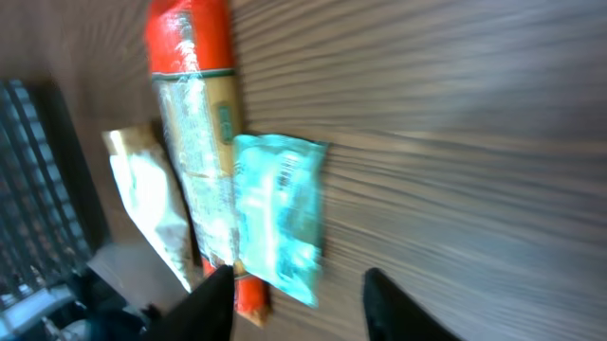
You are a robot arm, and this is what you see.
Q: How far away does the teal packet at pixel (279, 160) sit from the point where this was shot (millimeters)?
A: 215 mm
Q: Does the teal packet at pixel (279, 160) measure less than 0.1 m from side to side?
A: Yes
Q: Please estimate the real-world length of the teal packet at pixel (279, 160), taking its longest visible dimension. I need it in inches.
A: 4.6 in
